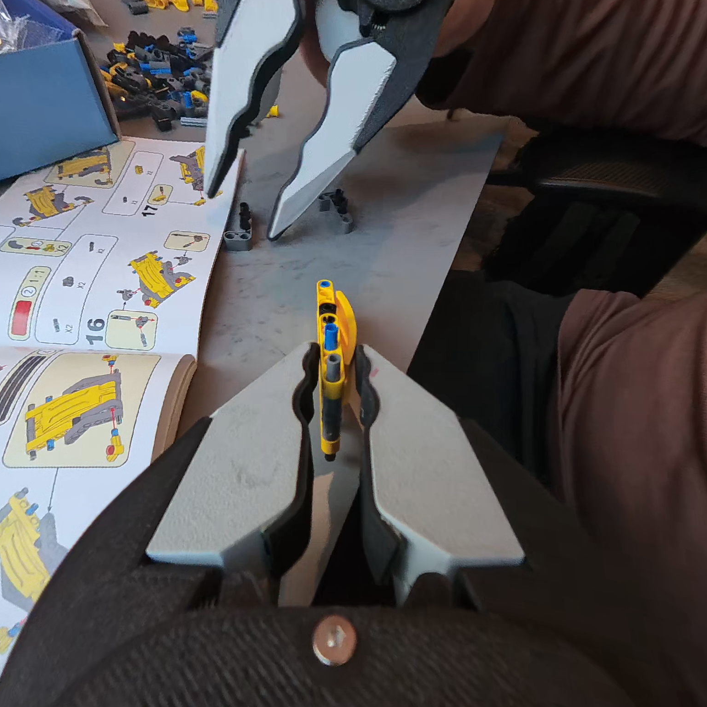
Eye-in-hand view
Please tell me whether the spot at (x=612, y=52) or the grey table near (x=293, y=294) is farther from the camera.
The spot at (x=612, y=52)
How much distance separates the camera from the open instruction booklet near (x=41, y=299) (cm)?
About 16.6 cm
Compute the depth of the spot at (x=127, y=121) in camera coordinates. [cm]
About 27.7 cm
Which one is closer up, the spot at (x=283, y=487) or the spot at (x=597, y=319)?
The spot at (x=283, y=487)
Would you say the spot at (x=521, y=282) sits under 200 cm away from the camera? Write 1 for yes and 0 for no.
1
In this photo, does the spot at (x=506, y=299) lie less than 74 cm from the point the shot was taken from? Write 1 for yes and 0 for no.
1
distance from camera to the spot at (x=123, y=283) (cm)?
About 17.7 cm
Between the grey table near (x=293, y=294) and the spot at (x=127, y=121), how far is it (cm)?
About 20.2 cm
